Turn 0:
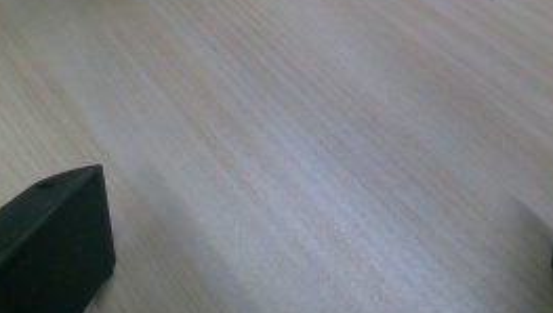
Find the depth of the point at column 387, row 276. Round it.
approximately 13 centimetres
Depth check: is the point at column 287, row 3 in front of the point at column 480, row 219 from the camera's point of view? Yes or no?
no
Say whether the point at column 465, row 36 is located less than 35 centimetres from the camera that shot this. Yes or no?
yes
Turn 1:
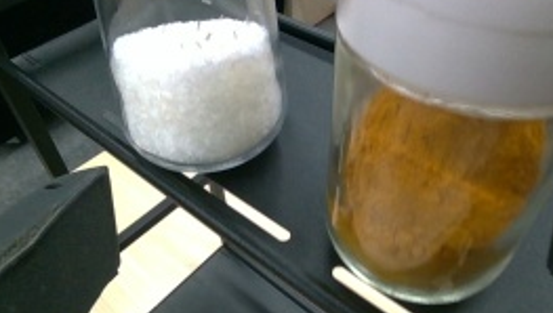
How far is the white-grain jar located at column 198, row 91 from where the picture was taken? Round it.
approximately 16 centimetres
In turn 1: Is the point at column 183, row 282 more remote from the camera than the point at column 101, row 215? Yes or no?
yes
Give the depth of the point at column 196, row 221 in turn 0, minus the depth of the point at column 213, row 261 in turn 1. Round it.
-34 centimetres
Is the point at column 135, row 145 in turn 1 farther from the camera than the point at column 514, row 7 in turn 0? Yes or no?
yes
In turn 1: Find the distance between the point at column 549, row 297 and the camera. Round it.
approximately 16 centimetres
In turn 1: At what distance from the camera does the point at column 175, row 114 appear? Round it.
approximately 17 centimetres
